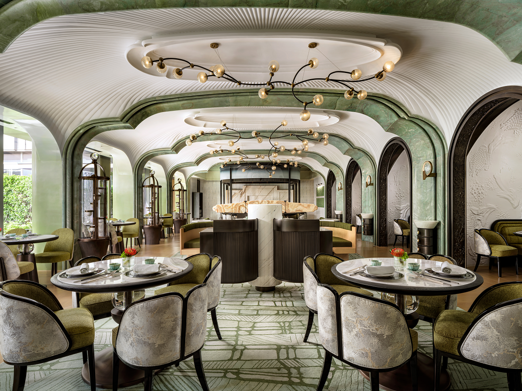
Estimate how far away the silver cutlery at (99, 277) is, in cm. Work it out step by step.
Opposite edges: (80, 283), (121, 269)
Actual size ≈ 34.7 cm
Apparent size = √((121 - 80)² + (283 - 269)²) = 43 px
Focal length ≈ 300 px
Depth = focal length × actual size / apparent size = 300 × 34.7 / 43 = 242.1 cm
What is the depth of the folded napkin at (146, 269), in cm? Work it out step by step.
Opposite edges: (133, 269), (159, 268)
Actual size ≈ 21.6 cm
Apparent size = √((159 - 133)² + (269 - 268)²) = 26 px
Depth = focal length × actual size / apparent size = 300 × 21.6 / 26 = 249.2 cm
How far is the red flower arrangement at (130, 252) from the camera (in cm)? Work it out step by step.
Opposite edges: (121, 254), (137, 252)
Actual size ≈ 14.7 cm
Apparent size = √((137 - 121)² + (254 - 252)²) = 16 px
Depth = focal length × actual size / apparent size = 300 × 14.7 / 16 = 275.6 cm
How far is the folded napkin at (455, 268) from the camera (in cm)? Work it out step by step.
Opposite edges: (440, 266), (466, 271)
Actual size ≈ 21.0 cm
Apparent size = √((466 - 440)² + (271 - 266)²) = 26 px
Depth = focal length × actual size / apparent size = 300 × 21.0 / 26 = 242.3 cm
